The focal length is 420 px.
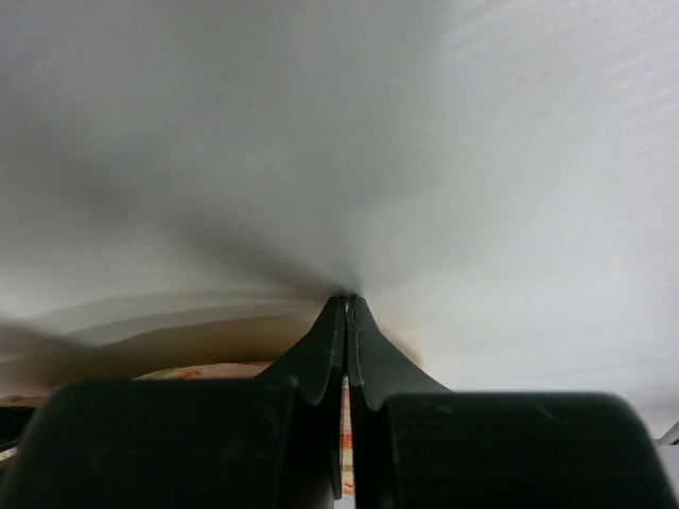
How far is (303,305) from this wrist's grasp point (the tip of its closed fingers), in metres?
0.016

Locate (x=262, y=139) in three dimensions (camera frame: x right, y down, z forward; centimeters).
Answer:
(-1.7, -2.3, 8.3)

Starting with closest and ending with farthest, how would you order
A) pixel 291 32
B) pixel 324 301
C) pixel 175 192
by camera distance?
pixel 291 32
pixel 175 192
pixel 324 301

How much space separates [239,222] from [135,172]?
0.027m

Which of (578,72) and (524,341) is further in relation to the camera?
(524,341)

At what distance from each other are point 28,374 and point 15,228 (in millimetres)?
159

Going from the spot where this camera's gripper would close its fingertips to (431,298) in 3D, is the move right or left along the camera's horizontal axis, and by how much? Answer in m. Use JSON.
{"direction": "right", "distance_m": 0.030}

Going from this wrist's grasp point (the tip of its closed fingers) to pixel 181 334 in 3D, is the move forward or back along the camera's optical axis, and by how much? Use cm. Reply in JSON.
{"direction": "forward", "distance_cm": 2.4}

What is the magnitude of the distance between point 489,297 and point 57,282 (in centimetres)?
14.6

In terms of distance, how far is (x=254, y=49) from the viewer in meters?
0.067

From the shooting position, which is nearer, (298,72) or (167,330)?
(298,72)

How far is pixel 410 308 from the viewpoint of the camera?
15.6 cm

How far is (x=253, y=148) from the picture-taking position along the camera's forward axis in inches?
3.36

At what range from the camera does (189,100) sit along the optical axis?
7.5 cm

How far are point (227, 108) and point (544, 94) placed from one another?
0.191 feet

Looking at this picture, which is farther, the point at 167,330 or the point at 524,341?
the point at 524,341

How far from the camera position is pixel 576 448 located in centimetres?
3.1

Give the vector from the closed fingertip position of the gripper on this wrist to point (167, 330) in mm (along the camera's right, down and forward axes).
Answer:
(-74, 12, 20)

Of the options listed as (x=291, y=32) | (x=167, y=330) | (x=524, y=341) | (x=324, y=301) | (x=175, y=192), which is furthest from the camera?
(x=524, y=341)

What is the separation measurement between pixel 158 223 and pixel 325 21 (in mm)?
69

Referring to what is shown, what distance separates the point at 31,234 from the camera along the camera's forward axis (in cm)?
11.0

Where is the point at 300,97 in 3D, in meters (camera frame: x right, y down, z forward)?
(-0.008, -0.029, 0.075)

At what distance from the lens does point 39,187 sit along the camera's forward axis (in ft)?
0.306

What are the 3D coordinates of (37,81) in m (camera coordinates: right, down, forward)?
(-0.053, -0.030, 0.070)

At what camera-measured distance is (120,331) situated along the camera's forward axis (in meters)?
0.170

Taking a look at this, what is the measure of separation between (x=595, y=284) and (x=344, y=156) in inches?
4.24

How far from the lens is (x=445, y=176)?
9.4 cm
